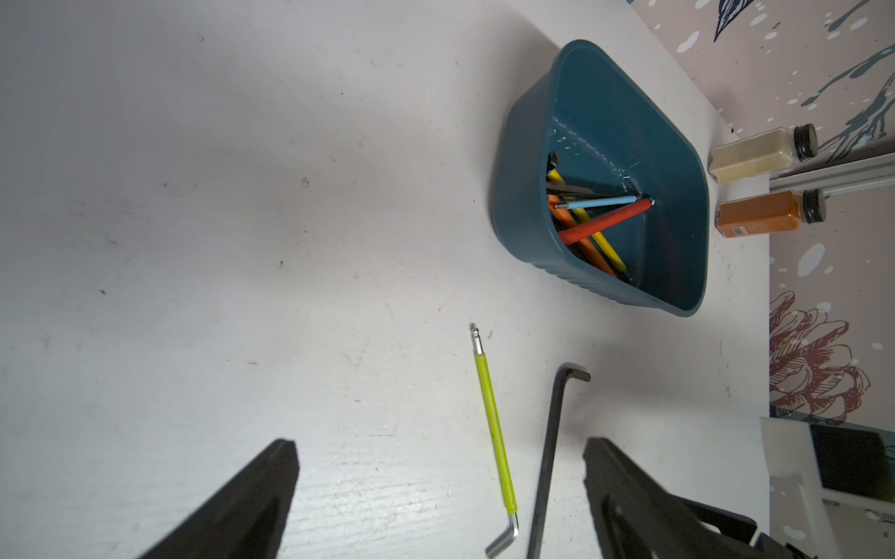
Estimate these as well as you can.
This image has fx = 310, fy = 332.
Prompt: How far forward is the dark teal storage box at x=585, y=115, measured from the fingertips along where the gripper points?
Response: 0.25 meters

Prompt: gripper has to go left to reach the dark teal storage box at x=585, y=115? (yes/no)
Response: No

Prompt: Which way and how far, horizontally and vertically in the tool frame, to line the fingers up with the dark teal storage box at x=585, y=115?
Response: 0.13 meters to the right, 0.08 meters up

